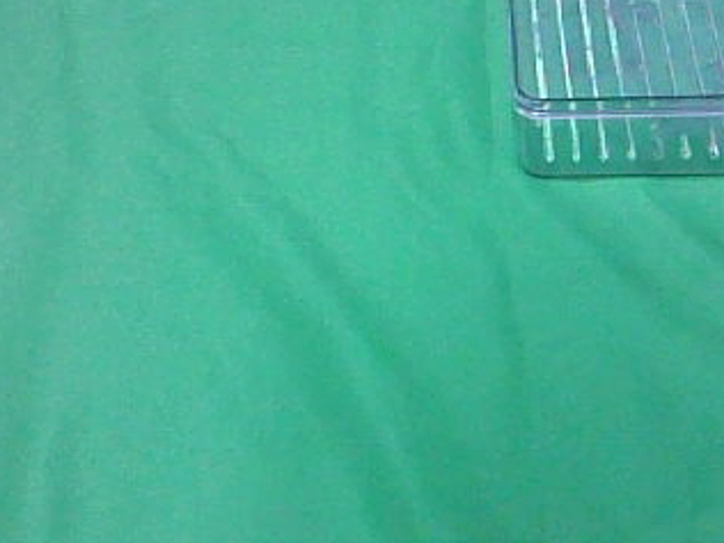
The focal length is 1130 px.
Input: Check whether the distance from the camera to the spot at pixel (606, 445) is below 200 mm. Yes or no?
Output: No.
Input: Report the depth value at the spot at pixel (633, 67). (in mm) Digits only.
Output: 482
Input: The spot at pixel (603, 172) is how far from the camera (mm)? Digits only.
Output: 449
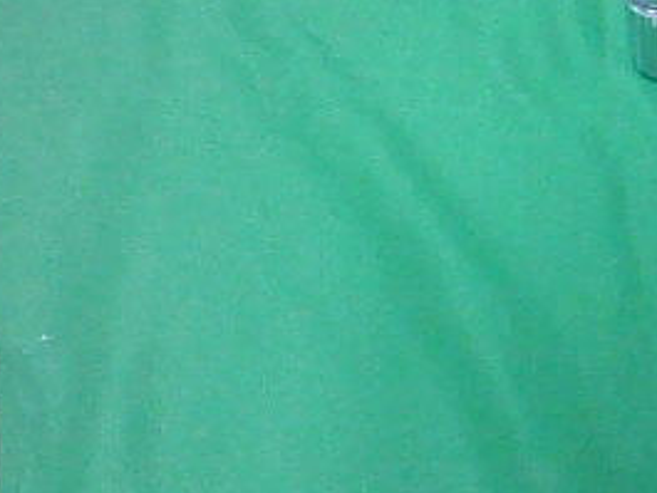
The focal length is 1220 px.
Input: Check whether the distance from the camera to the spot at pixel (420, 172) is below 200 mm. Yes or no?
Output: No.
Input: Report the depth value at the spot at pixel (375, 422). (in mm) Digits only.
Output: 386
Input: The spot at pixel (65, 177) is how far from the camera (mm)? Digits only.
Output: 453
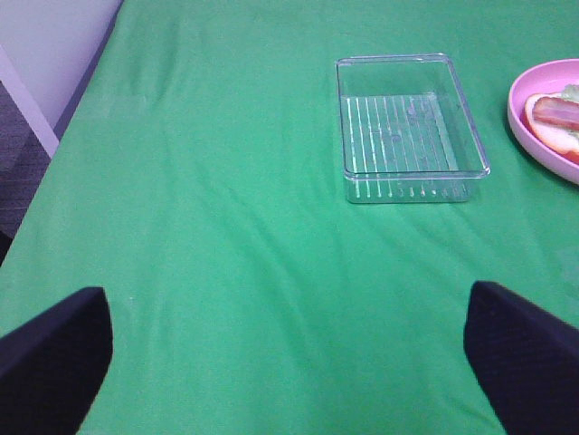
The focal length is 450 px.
Input: Check whether the distance from the camera to the spot at pixel (528, 237) is below 600 mm. Yes or no?
Output: Yes.
Input: Report the depth value at the spot at pixel (552, 373). (in mm) Digits only.
Output: 87
Input: The spot at pixel (128, 409) is how far from the camera (mm)? Digits only.
Output: 339
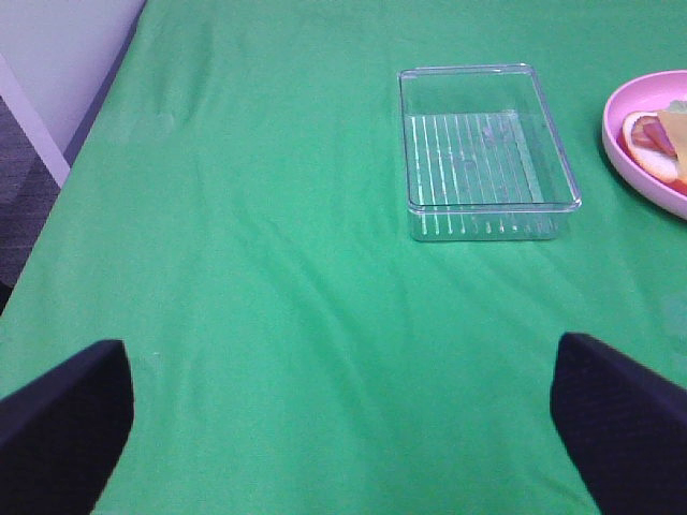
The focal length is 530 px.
Input: Check whether the distance from the camera to the spot at pixel (367, 413) is below 580 mm. Yes or no?
Output: Yes.
Input: Report the depth value at the spot at pixel (638, 26). (in mm) Digits only.
Output: 655
Input: The spot at pixel (502, 342) is how far from the camera (mm)? Digits only.
Output: 391
